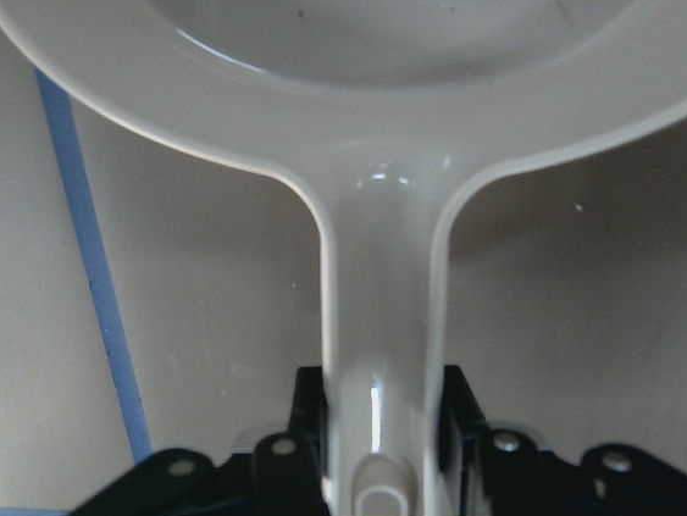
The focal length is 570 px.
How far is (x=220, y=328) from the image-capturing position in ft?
0.727

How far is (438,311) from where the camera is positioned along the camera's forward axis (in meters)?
0.153

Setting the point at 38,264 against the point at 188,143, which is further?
the point at 38,264

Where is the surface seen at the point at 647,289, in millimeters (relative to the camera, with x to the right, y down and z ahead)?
(107, 11, 201)

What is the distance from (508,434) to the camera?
0.371 ft

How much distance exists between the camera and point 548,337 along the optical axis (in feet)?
0.691

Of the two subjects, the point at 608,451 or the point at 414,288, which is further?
the point at 414,288

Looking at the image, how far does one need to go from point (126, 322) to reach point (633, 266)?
0.622ft

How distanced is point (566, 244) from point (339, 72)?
9.6cm

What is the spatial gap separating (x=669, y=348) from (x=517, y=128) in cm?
11.3

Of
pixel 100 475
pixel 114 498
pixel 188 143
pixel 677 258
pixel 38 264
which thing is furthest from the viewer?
pixel 100 475

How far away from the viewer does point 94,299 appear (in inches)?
8.73

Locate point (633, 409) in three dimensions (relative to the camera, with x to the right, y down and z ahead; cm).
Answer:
(11.2, 5.8, 21.9)

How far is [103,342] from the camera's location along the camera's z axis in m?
0.229

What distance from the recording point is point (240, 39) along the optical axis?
0.584 feet

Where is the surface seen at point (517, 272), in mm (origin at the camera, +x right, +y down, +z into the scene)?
(62, 5, 203)

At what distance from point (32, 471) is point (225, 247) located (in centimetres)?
15.1

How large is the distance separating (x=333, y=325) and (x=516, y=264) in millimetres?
80

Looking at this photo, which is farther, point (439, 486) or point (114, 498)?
point (439, 486)

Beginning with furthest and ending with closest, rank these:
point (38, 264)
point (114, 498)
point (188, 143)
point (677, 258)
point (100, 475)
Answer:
1. point (100, 475)
2. point (38, 264)
3. point (677, 258)
4. point (188, 143)
5. point (114, 498)

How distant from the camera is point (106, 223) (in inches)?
8.26

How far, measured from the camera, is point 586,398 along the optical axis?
0.717 feet

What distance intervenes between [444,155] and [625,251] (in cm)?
8.5
